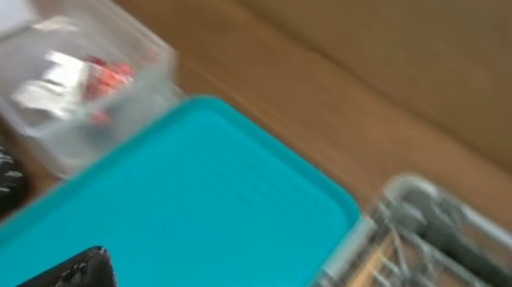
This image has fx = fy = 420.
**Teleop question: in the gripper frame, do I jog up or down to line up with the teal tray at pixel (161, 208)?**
Down.

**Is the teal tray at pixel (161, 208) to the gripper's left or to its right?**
Left.

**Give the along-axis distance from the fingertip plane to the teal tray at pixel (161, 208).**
0.332 m.

